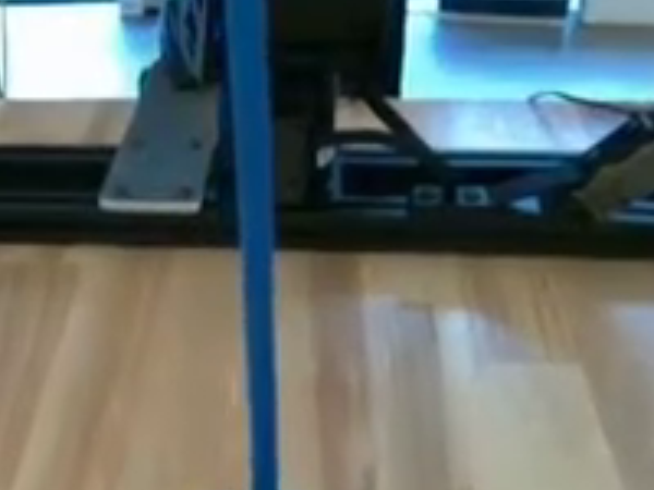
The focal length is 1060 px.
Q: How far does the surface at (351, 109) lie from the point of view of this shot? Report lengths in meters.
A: 0.624 m
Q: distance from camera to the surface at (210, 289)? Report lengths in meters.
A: 0.490 m
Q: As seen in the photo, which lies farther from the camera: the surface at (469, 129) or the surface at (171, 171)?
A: The surface at (469, 129)
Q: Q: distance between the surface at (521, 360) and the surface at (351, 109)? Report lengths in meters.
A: 0.220 m
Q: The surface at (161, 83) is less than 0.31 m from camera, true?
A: No
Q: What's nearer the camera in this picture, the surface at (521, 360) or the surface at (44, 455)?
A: The surface at (44, 455)
